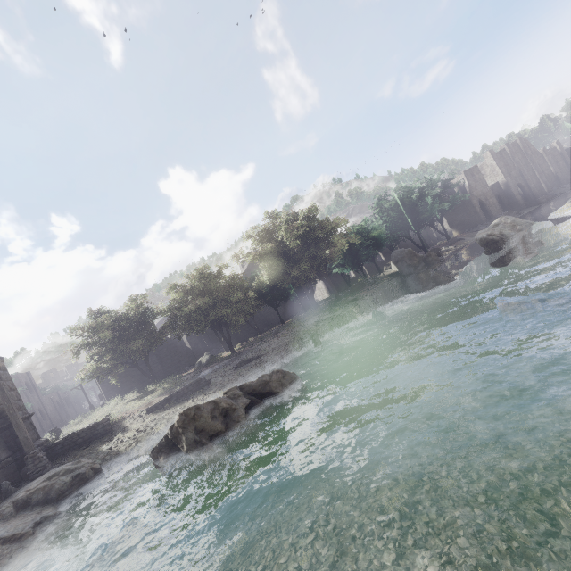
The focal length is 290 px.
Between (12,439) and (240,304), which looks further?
(240,304)

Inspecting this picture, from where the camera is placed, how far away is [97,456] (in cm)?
1387

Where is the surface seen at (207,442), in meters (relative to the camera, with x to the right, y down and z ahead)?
(-2.50, 5.03, 9.12)

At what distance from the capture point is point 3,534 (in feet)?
27.3

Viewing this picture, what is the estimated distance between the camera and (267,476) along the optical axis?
8.25 meters

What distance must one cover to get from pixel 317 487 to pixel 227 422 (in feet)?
14.0

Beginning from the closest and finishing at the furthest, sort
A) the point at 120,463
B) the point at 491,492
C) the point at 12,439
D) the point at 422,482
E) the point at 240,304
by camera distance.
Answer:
the point at 491,492, the point at 422,482, the point at 120,463, the point at 12,439, the point at 240,304

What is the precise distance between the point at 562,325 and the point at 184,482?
1376cm

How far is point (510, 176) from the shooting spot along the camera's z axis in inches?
2144

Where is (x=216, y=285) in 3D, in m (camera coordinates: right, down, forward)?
(-5.70, 0.04, 23.53)

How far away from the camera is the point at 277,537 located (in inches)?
224

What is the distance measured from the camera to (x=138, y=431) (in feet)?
48.7

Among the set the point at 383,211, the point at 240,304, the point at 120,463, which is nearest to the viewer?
the point at 120,463

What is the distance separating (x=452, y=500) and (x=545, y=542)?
1.21 meters

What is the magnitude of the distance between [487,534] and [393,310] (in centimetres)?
1841

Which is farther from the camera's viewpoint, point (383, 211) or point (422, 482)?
point (383, 211)

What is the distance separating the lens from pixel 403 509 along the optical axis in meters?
5.07

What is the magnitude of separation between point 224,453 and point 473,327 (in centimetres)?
1144

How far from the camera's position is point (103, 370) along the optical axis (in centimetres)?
2462

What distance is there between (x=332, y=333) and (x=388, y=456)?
14.6 metres

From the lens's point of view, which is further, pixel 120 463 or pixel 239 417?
pixel 120 463

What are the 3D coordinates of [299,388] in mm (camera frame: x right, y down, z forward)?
(567, 4227, 11711)

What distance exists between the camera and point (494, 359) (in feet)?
30.1
